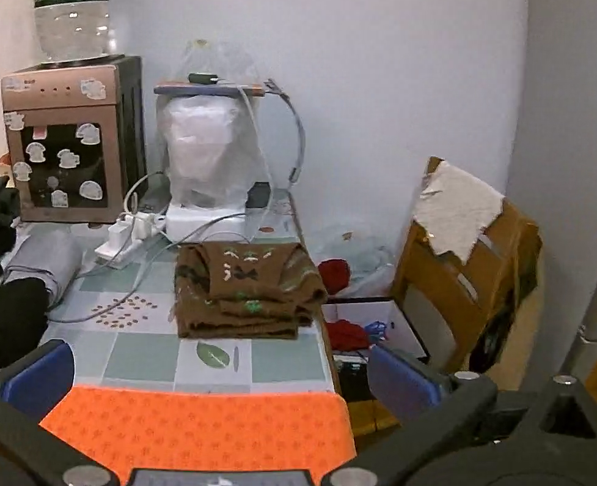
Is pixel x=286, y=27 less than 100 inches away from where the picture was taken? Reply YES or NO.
YES
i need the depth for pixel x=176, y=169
31.5 inches
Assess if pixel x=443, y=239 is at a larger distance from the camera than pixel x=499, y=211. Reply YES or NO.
YES
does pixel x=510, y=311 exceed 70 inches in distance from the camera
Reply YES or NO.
NO
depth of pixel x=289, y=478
2.3 inches
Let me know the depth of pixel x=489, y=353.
32.2 inches
